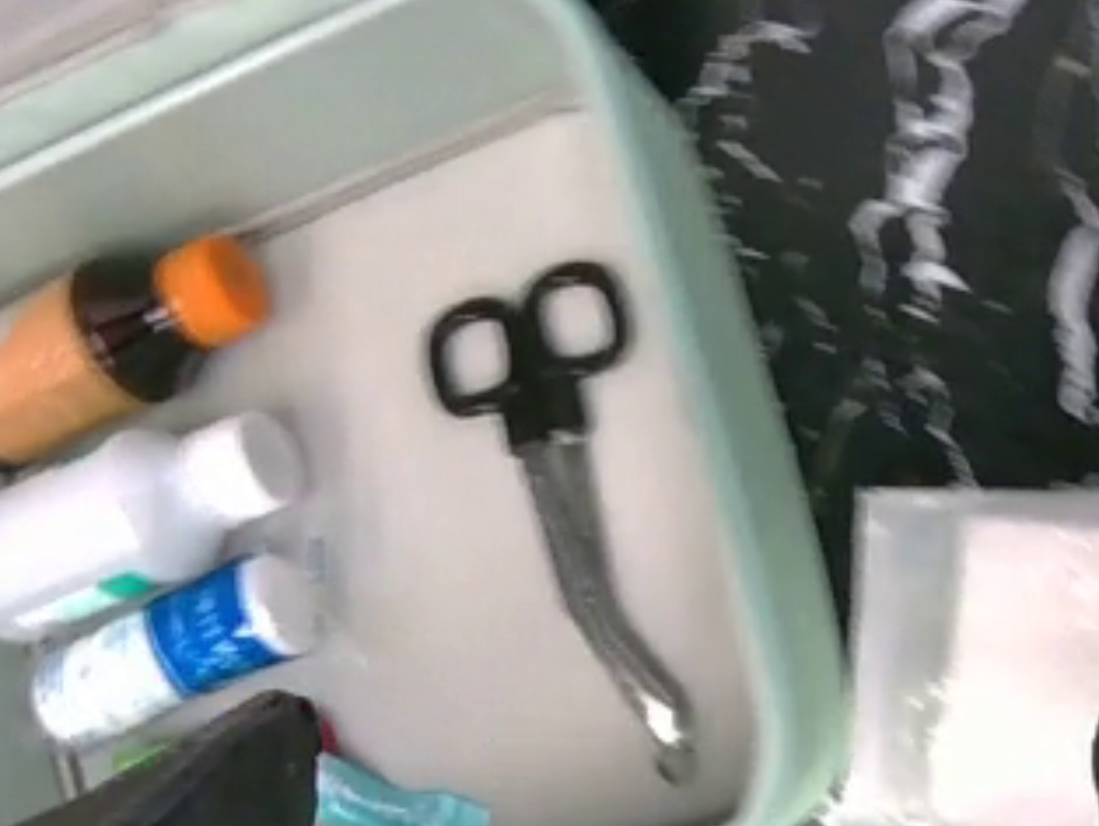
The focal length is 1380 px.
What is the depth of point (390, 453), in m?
0.397
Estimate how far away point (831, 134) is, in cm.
37.5
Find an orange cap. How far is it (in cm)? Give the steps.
Position in the image: (211, 281)
Endpoints: (190, 241), (239, 338)
Apparent size = sqrt((239 - 190)^2 + (338 - 241)^2) = 109 px
Real size: about 2.9 cm
Distance from the camera = focal length * real size / apparent size = 1380 * 2.9 / 109 = 36.7 cm
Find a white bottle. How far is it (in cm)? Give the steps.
Position in the image: (110, 526)
Endpoints: (91, 451), (156, 591)
Apparent size = sqrt((156 - 91)^2 + (591 - 451)^2) = 154 px
Real size: about 4.2 cm
Distance from the camera = focal length * real size / apparent size = 1380 * 4.2 / 154 = 37.6 cm
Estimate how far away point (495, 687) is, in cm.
38.6
